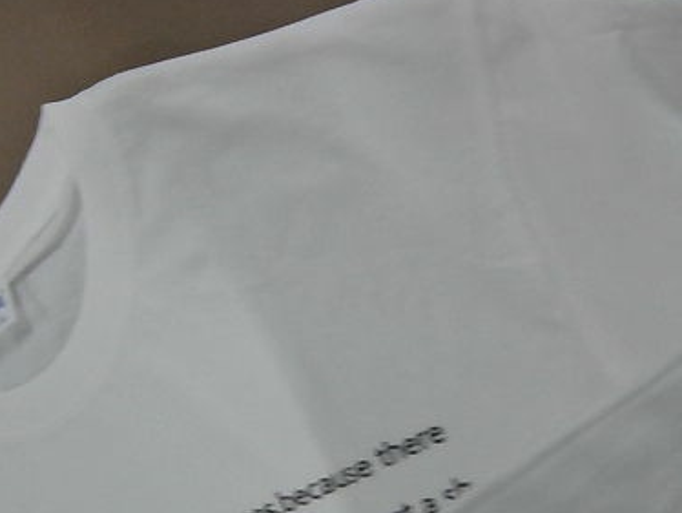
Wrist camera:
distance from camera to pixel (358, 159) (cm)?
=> 32.0 cm
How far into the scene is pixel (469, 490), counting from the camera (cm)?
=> 30.5 cm
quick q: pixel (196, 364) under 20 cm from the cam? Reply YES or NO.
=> NO
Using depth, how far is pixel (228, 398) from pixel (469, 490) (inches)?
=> 4.1 in
